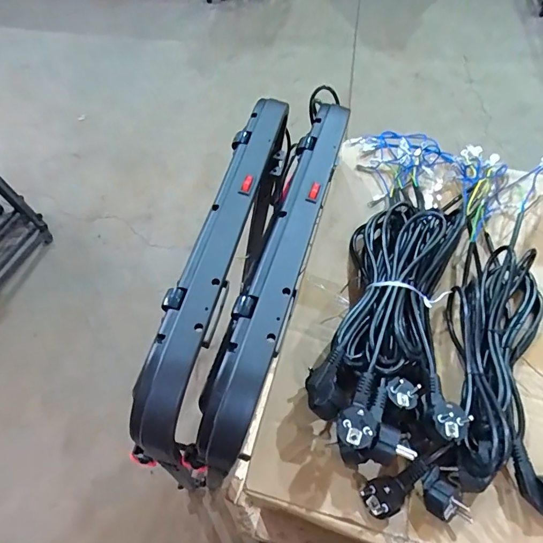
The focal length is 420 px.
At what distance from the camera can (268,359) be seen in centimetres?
37.9

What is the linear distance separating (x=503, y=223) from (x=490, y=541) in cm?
40.6

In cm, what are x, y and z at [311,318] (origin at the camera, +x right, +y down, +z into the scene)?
(5.1, 6.0, 53.2)

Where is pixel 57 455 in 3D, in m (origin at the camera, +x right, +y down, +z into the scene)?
(-0.697, 0.600, 1.356)

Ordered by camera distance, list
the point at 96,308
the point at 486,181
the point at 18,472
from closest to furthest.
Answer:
the point at 486,181 → the point at 18,472 → the point at 96,308

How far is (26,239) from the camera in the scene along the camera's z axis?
175.2cm

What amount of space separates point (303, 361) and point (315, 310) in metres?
0.069

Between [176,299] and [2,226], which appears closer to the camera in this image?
[176,299]

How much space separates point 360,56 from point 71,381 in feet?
6.944

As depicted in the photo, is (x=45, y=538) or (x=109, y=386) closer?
(x=45, y=538)

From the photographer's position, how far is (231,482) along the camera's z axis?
0.678 meters

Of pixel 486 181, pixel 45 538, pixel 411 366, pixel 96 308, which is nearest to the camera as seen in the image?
pixel 411 366

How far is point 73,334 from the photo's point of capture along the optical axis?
60.04 inches

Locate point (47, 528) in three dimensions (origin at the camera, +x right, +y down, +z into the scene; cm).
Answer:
(-65.2, 74.7, 121.4)

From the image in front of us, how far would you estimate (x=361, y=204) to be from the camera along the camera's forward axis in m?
0.623

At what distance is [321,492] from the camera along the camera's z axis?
43.0 centimetres

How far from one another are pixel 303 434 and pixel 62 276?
1537 millimetres

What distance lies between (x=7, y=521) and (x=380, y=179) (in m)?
1.419

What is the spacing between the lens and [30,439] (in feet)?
4.522

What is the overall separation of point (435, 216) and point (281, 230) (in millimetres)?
222

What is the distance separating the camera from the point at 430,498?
410 mm

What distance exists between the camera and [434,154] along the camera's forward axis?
0.643m
